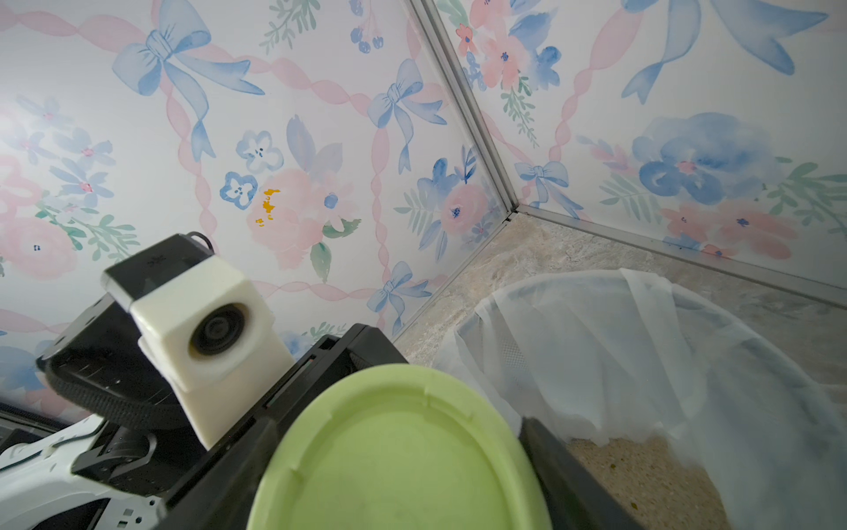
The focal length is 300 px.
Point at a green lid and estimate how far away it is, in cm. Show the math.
Pixel: (433, 460)
Edges: (278, 447), (521, 447)
Span in the image = 521 − 278 = 243 px
True span ≈ 7.1 cm
Depth = focal length × true span ÷ span in the image = 300 × 7.1 ÷ 243 = 8.8 cm
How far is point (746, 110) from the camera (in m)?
0.337
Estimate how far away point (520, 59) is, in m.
0.519
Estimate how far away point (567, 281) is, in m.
0.255
